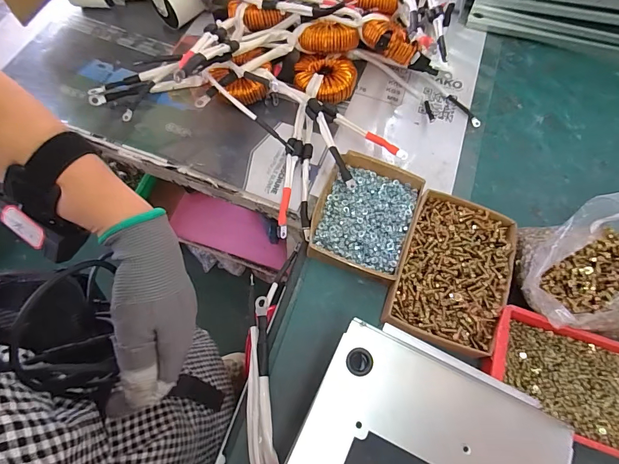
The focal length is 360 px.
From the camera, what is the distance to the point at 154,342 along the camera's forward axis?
0.266m

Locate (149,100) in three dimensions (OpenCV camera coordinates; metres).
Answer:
(-0.287, -0.235, 0.641)

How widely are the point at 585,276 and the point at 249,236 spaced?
72.4 cm

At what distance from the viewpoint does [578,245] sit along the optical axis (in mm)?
478

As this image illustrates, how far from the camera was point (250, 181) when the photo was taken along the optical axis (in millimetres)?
593

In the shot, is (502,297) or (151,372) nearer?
(151,372)

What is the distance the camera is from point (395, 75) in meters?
0.681

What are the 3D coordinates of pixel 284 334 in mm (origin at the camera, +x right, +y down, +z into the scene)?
(-35, 145, 504)

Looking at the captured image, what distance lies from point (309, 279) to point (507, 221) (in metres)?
0.306

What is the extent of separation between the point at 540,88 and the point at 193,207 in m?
0.862

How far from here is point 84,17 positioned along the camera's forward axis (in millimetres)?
717

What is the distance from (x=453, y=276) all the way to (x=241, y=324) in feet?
2.875

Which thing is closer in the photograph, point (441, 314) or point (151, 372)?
point (151, 372)

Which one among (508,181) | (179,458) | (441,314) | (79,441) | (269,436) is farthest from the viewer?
(508,181)

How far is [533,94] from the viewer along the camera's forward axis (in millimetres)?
677

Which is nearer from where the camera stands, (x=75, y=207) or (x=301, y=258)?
(x=75, y=207)

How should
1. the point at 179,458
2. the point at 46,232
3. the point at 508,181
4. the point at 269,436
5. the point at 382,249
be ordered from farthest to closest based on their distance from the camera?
the point at 508,181, the point at 382,249, the point at 269,436, the point at 179,458, the point at 46,232

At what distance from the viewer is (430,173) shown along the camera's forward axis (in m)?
0.608

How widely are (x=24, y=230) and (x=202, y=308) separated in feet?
3.274

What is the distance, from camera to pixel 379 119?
677mm

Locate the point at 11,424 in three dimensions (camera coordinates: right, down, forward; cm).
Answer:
(-15.7, 10.1, 18.9)

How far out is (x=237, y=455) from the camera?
446mm

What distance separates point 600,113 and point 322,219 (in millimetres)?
572
